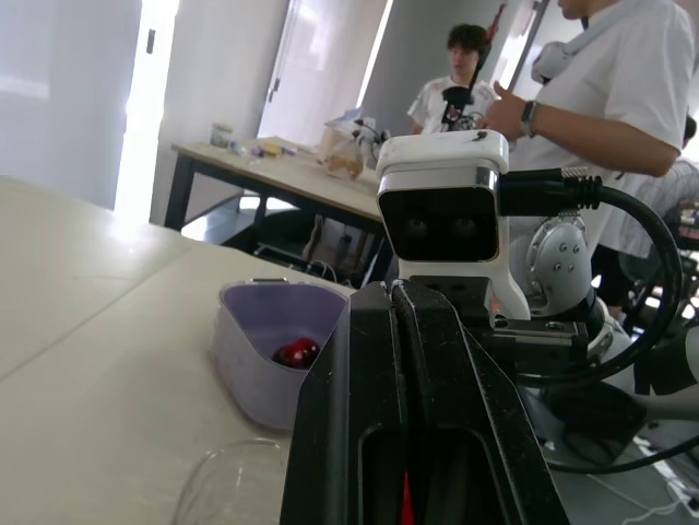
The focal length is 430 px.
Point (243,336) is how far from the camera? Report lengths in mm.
Around 353mm
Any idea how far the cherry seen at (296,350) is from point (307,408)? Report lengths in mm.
Around 364mm
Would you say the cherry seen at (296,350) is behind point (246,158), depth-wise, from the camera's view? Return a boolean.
False
